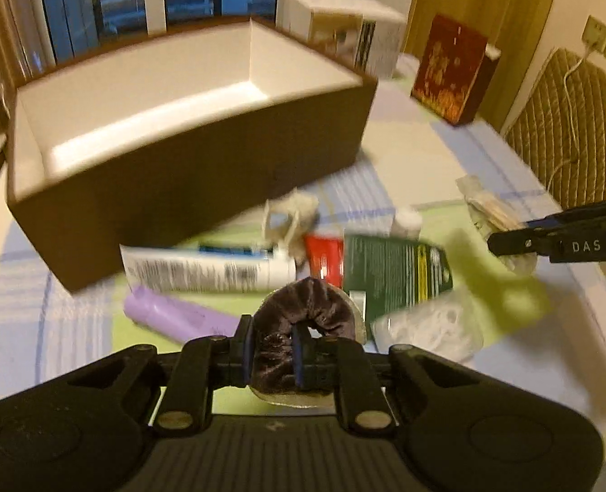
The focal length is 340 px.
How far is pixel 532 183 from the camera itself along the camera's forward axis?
44.7 centimetres

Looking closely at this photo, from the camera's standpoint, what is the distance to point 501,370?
0.257 m

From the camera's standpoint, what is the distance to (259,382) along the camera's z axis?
0.399ft

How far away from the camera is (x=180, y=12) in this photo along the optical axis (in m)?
2.400

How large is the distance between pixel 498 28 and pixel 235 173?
2.883 ft

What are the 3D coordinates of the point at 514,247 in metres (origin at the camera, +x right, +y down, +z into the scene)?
(0.159, 0.002, 0.217)

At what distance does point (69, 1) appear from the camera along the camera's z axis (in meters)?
1.497

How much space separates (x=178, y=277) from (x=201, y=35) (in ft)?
1.114

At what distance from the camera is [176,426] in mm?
57

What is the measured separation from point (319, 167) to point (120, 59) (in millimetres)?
289

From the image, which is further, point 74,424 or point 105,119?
point 105,119

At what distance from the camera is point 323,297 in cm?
14.5

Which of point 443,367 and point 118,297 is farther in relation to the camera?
point 118,297

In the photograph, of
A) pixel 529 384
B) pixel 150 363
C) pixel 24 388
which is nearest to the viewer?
pixel 150 363

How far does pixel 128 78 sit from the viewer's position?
1.184 ft

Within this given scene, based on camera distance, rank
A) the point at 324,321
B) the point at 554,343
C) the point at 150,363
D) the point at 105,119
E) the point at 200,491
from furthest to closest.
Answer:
the point at 105,119, the point at 554,343, the point at 324,321, the point at 150,363, the point at 200,491

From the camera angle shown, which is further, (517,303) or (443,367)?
(517,303)

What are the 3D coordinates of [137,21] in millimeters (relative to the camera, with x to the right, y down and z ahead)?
(-1439, -2024, 2258)

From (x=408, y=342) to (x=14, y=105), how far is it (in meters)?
0.440

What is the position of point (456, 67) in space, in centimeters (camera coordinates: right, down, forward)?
(24.6, -27.5, 43.6)

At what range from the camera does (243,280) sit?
0.262 meters

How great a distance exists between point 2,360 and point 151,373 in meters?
0.251

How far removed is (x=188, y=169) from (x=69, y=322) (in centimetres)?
16.7
